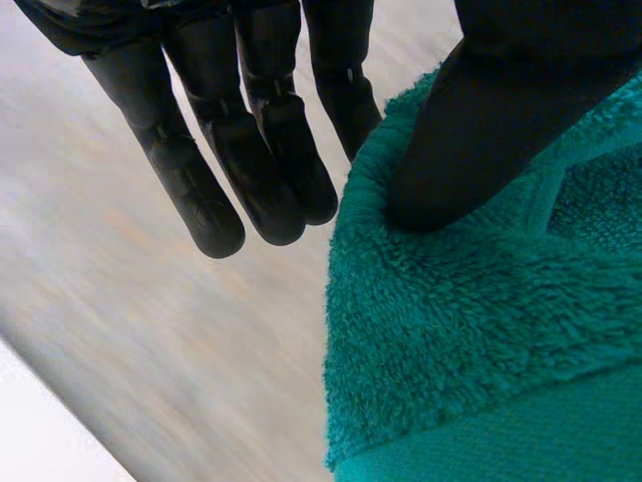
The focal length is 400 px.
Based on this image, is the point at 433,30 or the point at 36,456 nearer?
the point at 36,456

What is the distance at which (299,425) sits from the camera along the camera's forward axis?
51.6 cm

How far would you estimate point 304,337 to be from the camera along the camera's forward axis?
1.743 ft

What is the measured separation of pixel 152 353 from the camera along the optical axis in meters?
0.534

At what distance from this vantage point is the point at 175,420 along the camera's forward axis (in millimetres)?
521

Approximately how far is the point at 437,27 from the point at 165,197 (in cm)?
47.6

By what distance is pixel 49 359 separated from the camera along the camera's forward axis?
1.766 feet

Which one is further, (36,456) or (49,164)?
(49,164)

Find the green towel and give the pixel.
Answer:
[482, 331]

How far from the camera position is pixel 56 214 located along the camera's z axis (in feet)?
1.857

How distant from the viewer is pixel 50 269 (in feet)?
1.822

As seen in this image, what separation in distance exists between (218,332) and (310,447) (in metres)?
0.194

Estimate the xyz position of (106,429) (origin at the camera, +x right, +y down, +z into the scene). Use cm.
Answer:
(-28.7, 24.7, 52.1)

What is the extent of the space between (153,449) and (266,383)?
0.171 m

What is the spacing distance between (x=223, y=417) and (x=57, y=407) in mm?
220

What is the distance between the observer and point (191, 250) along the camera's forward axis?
552 millimetres

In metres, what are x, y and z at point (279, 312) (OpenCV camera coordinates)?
(-0.058, 0.093, 0.537)
